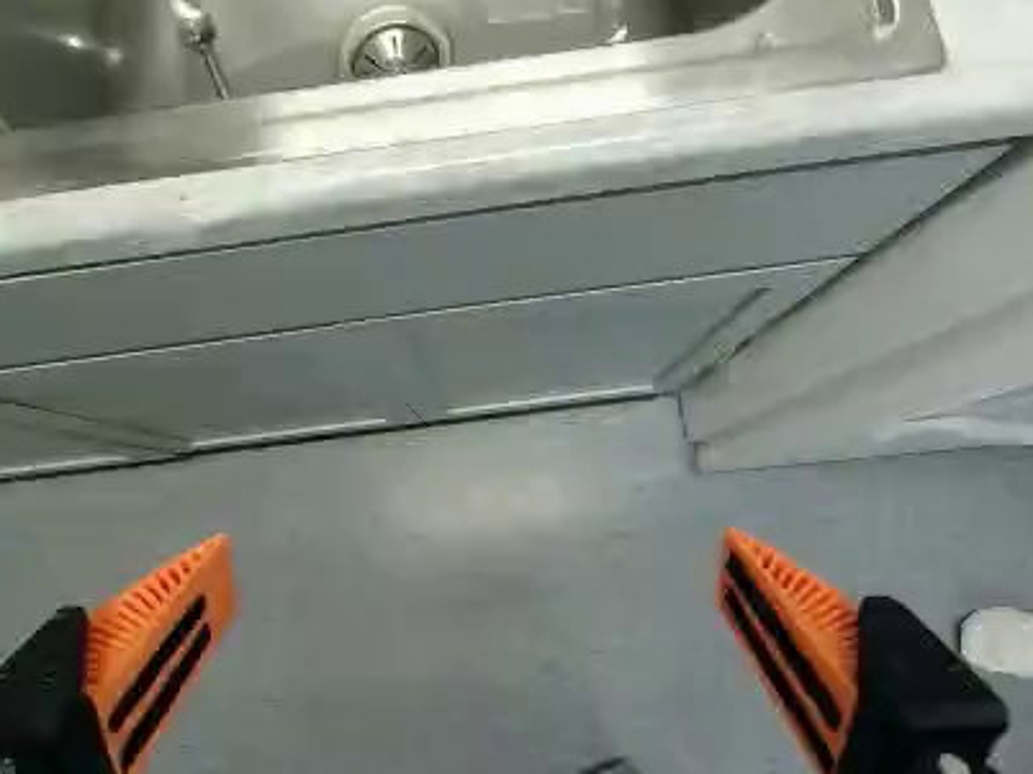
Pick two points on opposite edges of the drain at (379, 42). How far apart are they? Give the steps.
Real size ≈ 9.7 cm
Endpoints: (343, 47), (442, 36)
Apparent size = √((442 − 343)² + (47 − 36)²) = 100 px
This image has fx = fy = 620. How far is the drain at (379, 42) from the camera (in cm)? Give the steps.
Depth = focal length × real size / apparent size = 620 × 9.7 / 100 = 60.1 cm
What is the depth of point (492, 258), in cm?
42.8
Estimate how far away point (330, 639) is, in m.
1.155
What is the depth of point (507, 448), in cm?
119.3
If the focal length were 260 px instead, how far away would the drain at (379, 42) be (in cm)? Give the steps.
Depth = focal length × real size / apparent size = 260 × 9.7 / 100 = 25.2 cm
